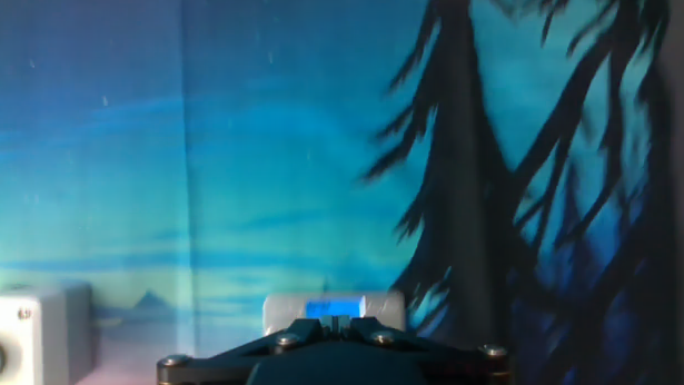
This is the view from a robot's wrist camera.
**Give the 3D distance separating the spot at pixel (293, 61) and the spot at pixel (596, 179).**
approximately 0.258 meters

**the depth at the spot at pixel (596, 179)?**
approximately 0.400 meters

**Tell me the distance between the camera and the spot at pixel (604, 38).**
approximately 0.406 meters

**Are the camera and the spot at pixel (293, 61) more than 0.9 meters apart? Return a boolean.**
false

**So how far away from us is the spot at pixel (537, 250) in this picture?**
approximately 0.395 meters

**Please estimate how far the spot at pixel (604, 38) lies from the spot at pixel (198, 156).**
approximately 0.337 meters

